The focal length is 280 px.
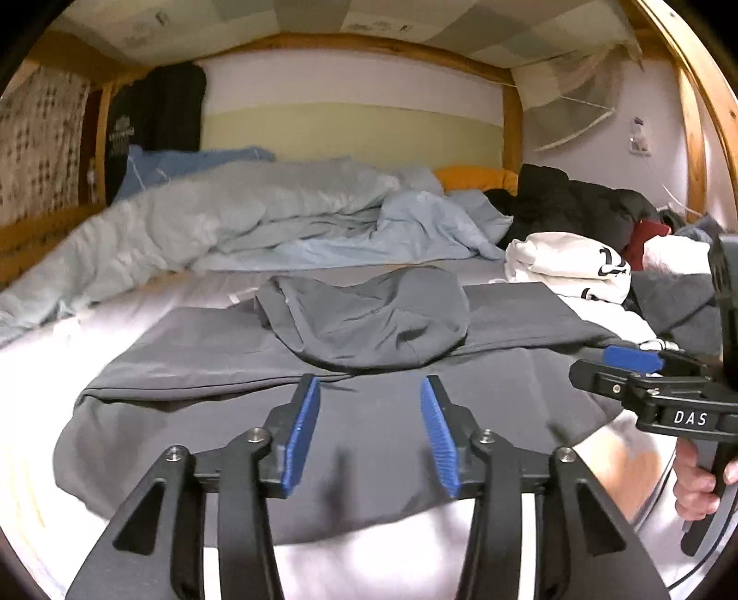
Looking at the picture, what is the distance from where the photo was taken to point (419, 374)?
0.24 metres

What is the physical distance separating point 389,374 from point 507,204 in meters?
0.92

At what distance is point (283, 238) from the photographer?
2.245ft

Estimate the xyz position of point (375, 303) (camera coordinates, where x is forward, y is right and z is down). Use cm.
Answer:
(33.9, 1.0, -0.5)

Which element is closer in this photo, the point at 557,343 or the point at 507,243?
the point at 557,343

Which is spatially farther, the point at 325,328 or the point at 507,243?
the point at 507,243

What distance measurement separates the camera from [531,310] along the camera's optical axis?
36.7 centimetres

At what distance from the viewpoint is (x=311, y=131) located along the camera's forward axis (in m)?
0.99

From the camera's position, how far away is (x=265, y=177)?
73.8 cm

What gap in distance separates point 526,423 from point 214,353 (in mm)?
298

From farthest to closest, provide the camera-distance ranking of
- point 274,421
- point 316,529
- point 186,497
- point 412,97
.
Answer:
1. point 412,97
2. point 316,529
3. point 274,421
4. point 186,497

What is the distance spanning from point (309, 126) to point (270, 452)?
3.995 ft

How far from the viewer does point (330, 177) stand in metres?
0.85

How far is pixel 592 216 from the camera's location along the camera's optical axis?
597mm

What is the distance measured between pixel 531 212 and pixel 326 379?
0.77 meters

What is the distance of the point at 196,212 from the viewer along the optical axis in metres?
0.61

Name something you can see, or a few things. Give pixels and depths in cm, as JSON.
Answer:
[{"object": "white garment", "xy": [568, 268], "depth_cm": 44.6}, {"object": "large dark grey hooded garment", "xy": [369, 406], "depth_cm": 20.8}, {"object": "crumpled light blue duvet", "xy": [258, 222], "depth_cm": 67.0}]

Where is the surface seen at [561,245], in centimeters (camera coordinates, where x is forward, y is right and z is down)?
(49.1, 41.3, -13.3)
